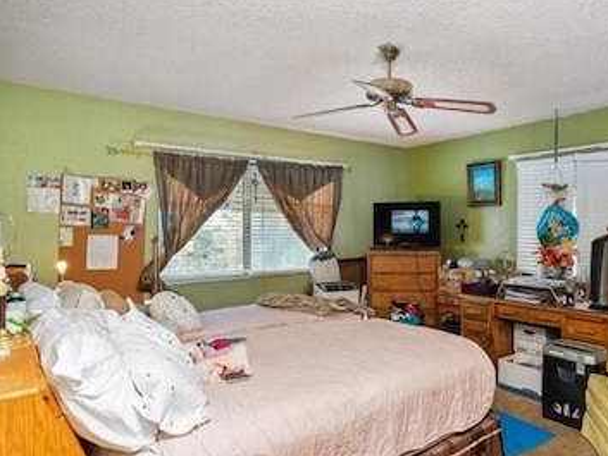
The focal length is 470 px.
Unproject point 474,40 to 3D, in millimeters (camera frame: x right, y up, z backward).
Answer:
(937, 1027, -2440)

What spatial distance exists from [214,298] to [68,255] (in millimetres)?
1237

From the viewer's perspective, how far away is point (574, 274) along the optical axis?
384 cm

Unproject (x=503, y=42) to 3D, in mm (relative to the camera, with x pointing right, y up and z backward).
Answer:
(1106, 1027, -2441)

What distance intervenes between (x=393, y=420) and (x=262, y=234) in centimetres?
293

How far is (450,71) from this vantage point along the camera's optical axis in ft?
9.61

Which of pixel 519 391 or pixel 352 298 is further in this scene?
pixel 352 298

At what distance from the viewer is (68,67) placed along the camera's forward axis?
328 cm

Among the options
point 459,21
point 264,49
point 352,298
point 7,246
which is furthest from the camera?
point 352,298

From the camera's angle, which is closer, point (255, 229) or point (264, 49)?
point (264, 49)

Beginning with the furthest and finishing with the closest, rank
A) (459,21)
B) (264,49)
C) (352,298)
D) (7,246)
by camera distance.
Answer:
(352,298) > (7,246) > (264,49) > (459,21)

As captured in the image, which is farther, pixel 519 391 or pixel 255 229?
pixel 255 229

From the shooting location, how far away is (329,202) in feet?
16.8

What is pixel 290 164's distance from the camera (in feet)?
16.0

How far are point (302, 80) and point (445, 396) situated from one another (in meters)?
2.22

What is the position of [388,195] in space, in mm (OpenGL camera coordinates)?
(1069, 409, -5708)

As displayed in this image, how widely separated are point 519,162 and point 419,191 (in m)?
1.45

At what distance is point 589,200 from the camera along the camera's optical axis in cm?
380

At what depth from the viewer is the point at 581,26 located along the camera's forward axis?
2.20 meters

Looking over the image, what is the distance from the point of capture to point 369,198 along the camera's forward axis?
5.54 m

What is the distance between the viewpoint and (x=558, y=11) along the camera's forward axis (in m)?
2.05

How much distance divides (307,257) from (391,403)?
9.91 ft

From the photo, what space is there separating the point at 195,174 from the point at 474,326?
290 cm
